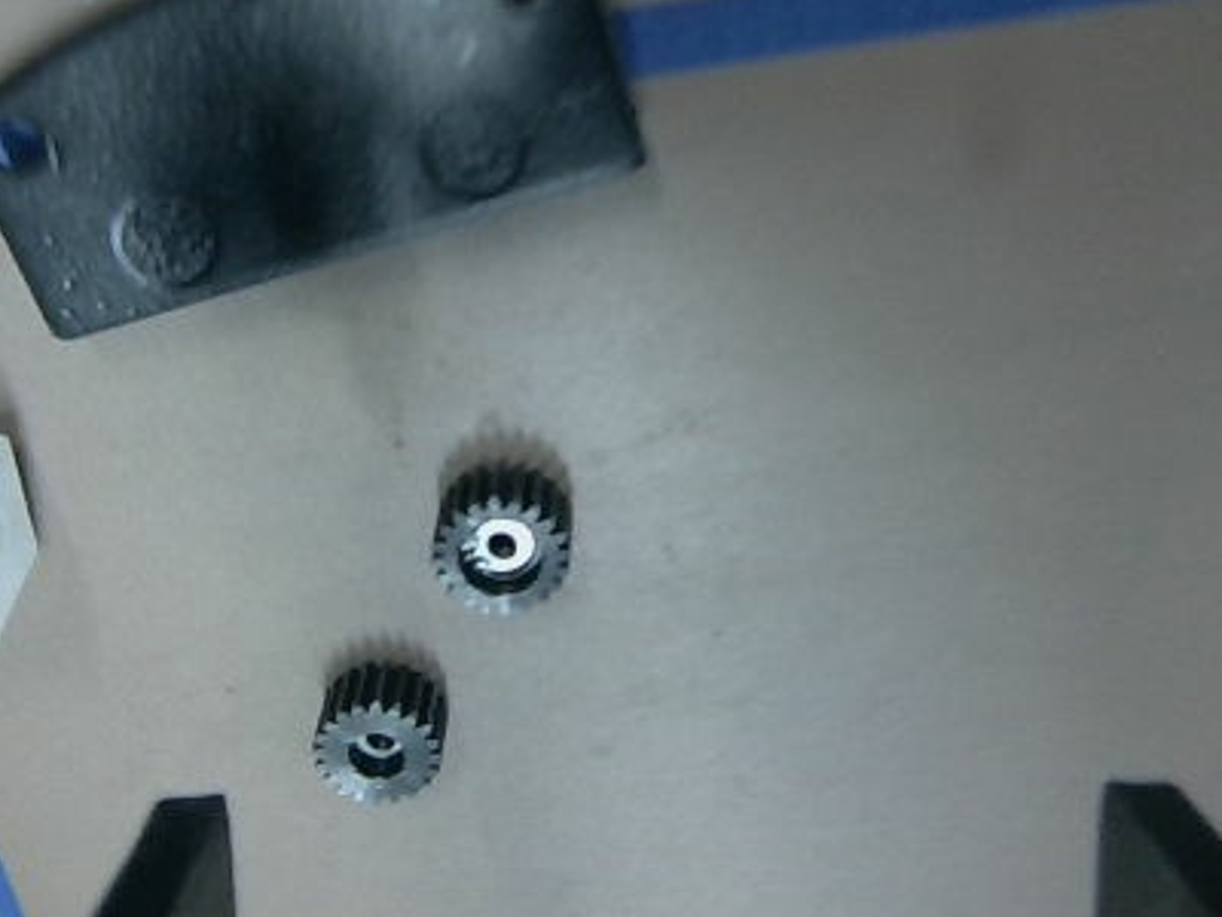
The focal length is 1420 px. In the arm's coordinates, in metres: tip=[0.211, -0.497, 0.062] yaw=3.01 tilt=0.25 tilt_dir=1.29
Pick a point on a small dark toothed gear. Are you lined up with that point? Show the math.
Small dark toothed gear: at (386, 716)
Spot straight below the gripper: (641, 518)
Gap right in the image ≈ -0.041 m
Gap up in the image ≈ -0.032 m
Image right, in the arm's axes = (cos(yaw), sin(yaw)) = (cos(3.01), sin(3.01)) = (-0.991, 0.131)
Image up, in the arm's axes = (-sin(yaw), cos(yaw)) = (-0.131, -0.991)
Move = gap right × image right + gap up × image up = -0.041 × (-0.991, 0.131) + (-0.032) × (-0.131, -0.991) = (0.045, 0.026) m
Goal = tip + move = (0.211, -0.497) + (0.045, 0.026) = (0.256, -0.471) m
Length of the move = √(0.045² + 0.026²) = 0.052 m
Lined up (within 0.02 m)? 0.052 ≥ 0.02, so no
